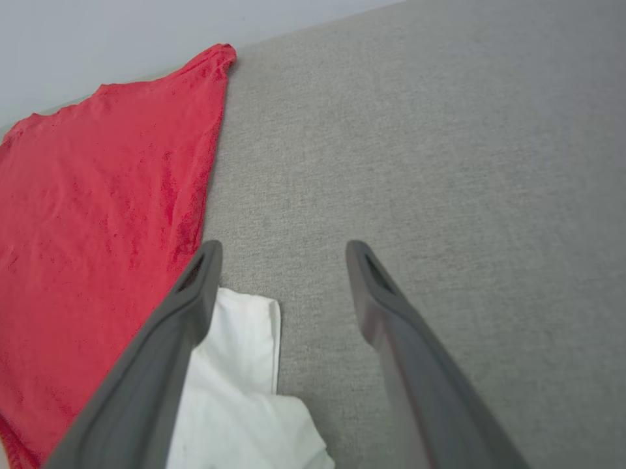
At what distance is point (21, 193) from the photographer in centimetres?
29.7

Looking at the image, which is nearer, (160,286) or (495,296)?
(495,296)

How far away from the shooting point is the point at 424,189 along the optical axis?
213 mm

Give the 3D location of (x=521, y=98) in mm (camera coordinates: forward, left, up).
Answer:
(242, -151, 99)

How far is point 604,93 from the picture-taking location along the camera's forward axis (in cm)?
23.4

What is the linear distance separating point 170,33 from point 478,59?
49.8 centimetres

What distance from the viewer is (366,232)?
20.3 centimetres

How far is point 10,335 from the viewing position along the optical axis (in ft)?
0.696

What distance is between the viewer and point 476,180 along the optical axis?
211 millimetres

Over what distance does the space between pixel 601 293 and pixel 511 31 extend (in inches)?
9.64

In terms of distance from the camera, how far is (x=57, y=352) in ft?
0.655

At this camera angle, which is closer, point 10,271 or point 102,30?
point 10,271

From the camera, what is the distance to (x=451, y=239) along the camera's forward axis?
194 mm

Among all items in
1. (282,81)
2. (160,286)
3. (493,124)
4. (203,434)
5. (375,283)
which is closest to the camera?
(375,283)

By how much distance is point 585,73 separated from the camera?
248 mm

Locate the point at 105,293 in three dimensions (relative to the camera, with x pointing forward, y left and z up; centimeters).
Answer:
(21.3, 14.8, -4.2)

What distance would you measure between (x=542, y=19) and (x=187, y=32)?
1.654ft

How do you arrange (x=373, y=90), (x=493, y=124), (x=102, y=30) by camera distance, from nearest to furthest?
(x=493, y=124)
(x=373, y=90)
(x=102, y=30)

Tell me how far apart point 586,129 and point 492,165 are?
0.226ft

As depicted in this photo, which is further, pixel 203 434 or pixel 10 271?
pixel 10 271

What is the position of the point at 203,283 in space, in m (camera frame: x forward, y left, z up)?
(0.084, 0.030, -0.013)

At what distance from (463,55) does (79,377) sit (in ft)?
1.256

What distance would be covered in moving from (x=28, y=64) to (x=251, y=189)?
2.096 feet
